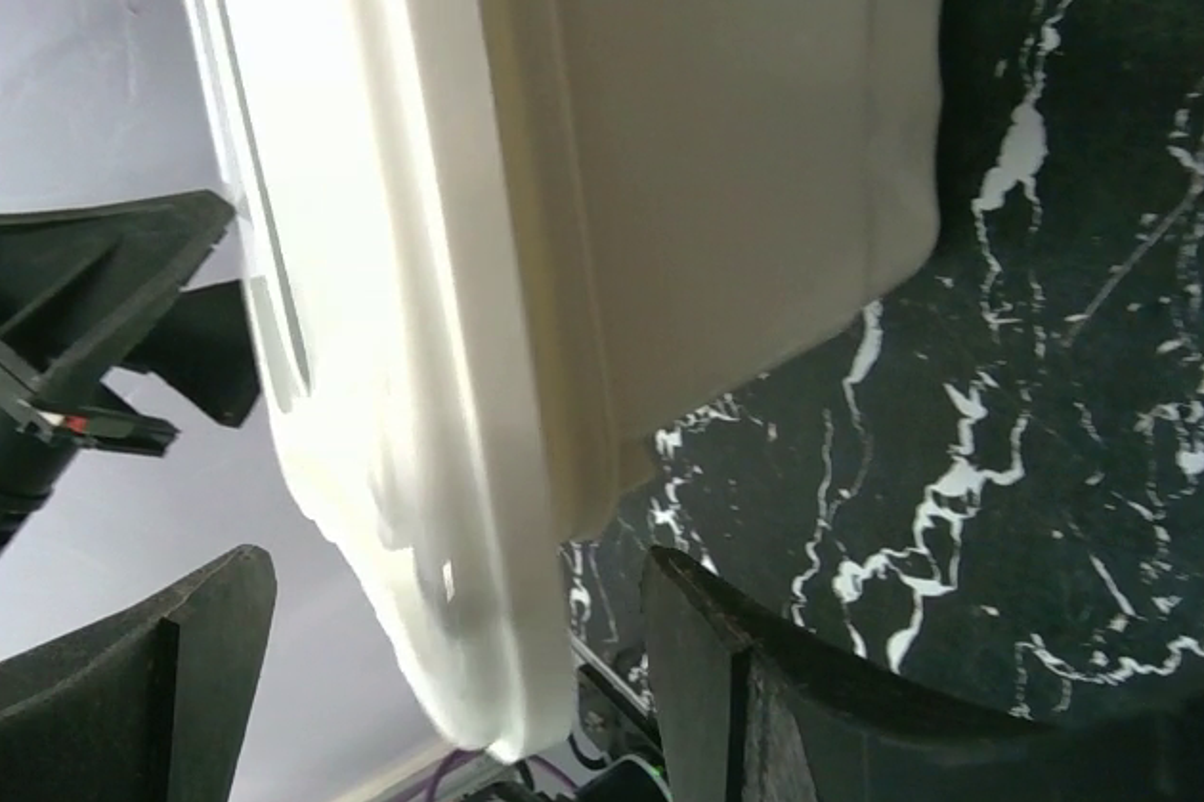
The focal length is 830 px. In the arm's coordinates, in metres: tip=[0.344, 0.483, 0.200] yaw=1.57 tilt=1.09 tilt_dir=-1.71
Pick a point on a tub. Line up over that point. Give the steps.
Tub: pixel (681, 230)
Spot straight below the gripper: (1059, 315)
Gap right in the image ≈ -0.025 m
Gap up in the image ≈ 0.038 m
Image right, in the arm's axes = (cos(yaw), sin(yaw)) = (cos(1.57), sin(1.57)) = (0.001, 1.000)
Image up, in the arm's axes = (-sin(yaw), cos(yaw)) = (-1.000, 0.001)
Move = gap right × image right + gap up × image up = -0.025 × (0.001, 1.000) + 0.038 × (-1.000, 0.001) = (-0.038, -0.025) m
Target = tip + move = (0.344, 0.483) + (-0.038, -0.025) = (0.306, 0.458) m
Distance to move = √((-0.038)² + (-0.025)²) = 0.045 m
Lined up already (within 0.02 m)? 0.045 ≥ 0.02, so no
